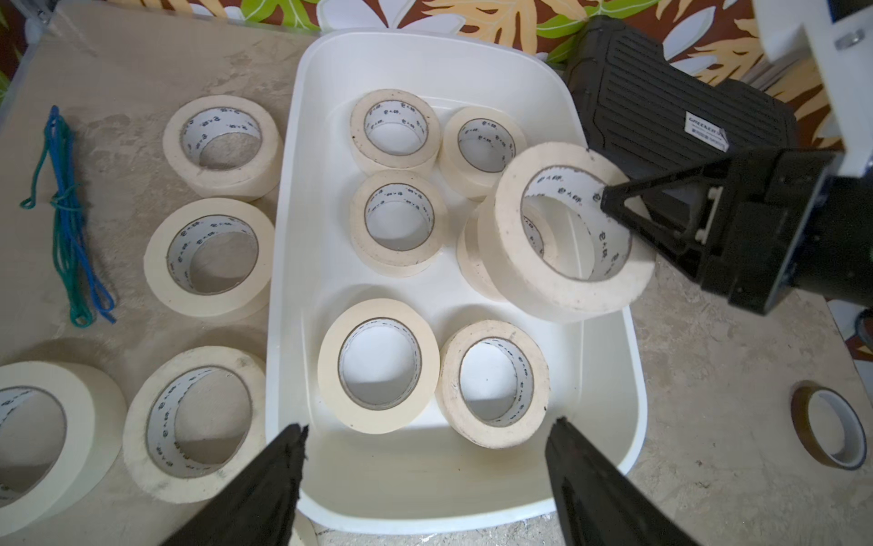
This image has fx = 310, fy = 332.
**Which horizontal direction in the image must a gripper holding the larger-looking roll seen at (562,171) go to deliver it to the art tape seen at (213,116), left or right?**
left

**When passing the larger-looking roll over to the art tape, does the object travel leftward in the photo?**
yes

